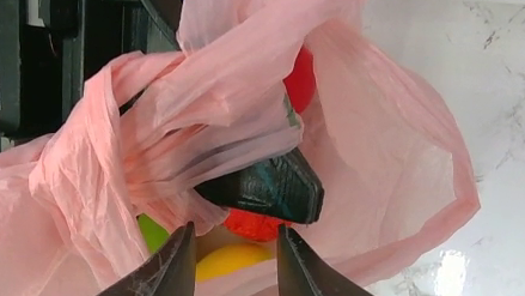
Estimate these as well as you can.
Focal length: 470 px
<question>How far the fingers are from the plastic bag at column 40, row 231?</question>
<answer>I estimate 0.07 metres.</answer>
